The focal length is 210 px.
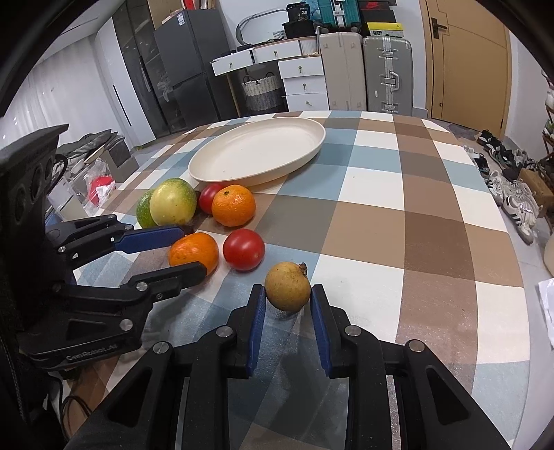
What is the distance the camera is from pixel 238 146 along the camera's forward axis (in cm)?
34.8

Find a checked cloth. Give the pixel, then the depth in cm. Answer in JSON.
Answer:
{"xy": [416, 194], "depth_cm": 20.1}

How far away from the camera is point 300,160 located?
0.758 feet

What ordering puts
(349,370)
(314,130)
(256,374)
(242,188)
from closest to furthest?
(349,370)
(256,374)
(242,188)
(314,130)

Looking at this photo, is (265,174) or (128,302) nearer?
(128,302)

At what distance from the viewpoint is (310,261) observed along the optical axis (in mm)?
173

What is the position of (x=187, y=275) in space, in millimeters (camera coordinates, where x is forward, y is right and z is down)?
(113, -58, 21)

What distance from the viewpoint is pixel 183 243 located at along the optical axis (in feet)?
0.467

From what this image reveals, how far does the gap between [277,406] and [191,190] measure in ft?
0.683

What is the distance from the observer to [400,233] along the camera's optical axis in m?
0.173

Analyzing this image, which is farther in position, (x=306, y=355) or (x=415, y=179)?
(x=415, y=179)

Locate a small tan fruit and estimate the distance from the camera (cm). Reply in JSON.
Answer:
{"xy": [287, 286], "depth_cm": 11.7}

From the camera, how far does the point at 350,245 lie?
0.175m

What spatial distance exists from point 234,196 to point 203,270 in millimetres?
93

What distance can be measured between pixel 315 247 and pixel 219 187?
0.128m

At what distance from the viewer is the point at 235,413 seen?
102 mm

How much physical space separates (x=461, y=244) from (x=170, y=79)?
269.2 centimetres

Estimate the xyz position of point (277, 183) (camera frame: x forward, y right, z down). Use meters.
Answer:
(0.252, -0.012, -0.067)

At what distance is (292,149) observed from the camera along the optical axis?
0.303m
